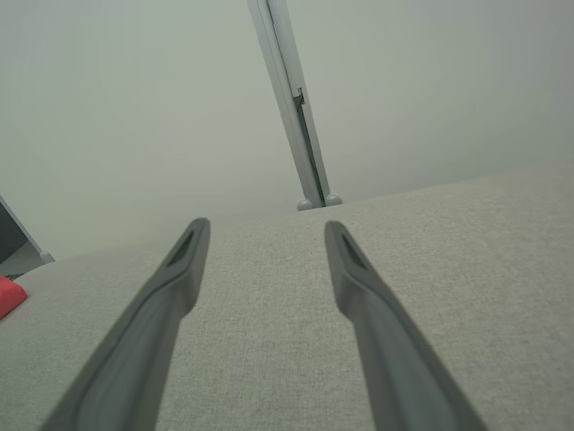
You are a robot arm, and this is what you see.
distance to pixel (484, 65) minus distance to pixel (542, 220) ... 0.259 m
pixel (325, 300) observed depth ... 0.258 m
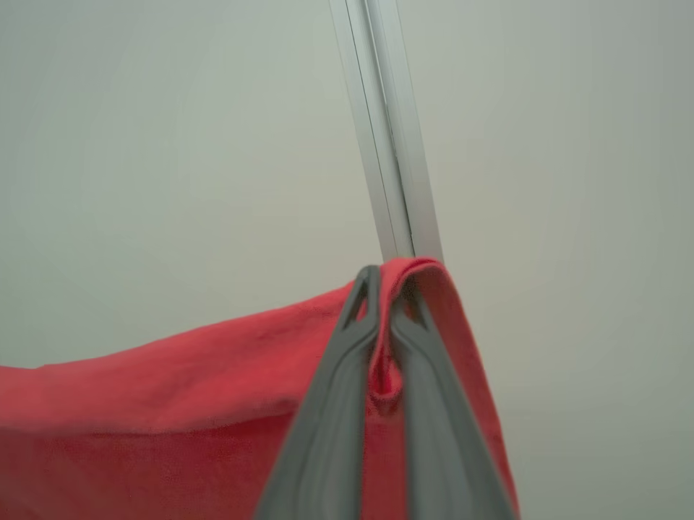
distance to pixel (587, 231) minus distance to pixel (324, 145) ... -0.094 m
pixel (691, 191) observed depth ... 0.277 m
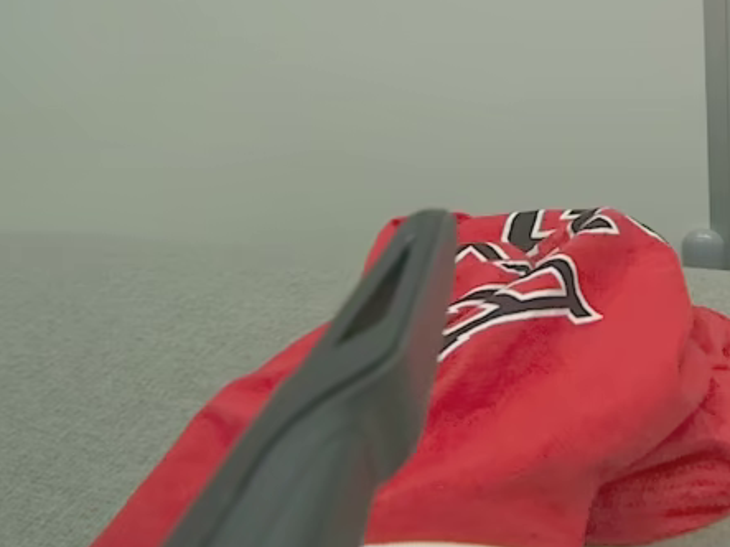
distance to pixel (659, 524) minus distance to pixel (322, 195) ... -0.615 m
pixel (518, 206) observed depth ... 0.743 m
